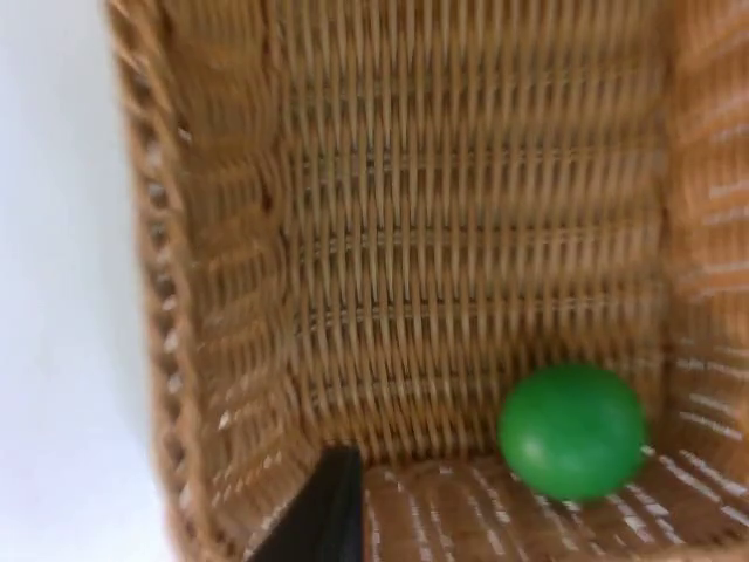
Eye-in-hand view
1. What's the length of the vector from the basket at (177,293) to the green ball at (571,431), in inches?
Approximately 4.6 inches.
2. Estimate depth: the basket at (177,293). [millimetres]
Approximately 197 millimetres.
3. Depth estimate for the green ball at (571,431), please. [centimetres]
Approximately 20.5 centimetres.
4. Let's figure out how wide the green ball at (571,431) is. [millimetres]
Approximately 43 millimetres.
